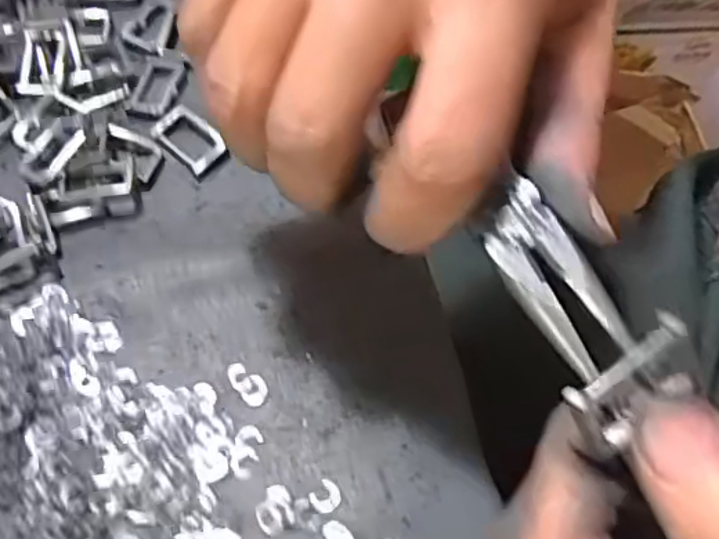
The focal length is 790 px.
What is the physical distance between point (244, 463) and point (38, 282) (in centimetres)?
8.6

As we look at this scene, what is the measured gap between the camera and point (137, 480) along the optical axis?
0.21m

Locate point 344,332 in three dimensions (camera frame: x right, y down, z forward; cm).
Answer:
(-0.5, 1.9, 23.7)

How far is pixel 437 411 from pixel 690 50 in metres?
0.98

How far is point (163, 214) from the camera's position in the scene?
0.26 meters

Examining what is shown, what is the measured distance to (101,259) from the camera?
245 mm

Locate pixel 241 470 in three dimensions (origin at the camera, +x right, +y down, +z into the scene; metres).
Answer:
(-0.033, 0.055, 0.214)

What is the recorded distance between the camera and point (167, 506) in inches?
8.12

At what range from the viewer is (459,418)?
0.746 ft

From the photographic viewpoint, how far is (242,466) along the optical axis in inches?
8.45

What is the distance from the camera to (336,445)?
21.9 centimetres

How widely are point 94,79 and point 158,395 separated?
5.07 inches

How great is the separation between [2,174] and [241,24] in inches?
5.42

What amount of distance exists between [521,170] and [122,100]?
0.17 m

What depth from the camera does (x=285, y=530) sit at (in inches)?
8.13

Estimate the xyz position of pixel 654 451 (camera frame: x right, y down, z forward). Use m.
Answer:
(0.053, 0.033, 0.153)

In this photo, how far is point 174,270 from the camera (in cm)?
24.7

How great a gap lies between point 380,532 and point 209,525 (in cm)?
4.5
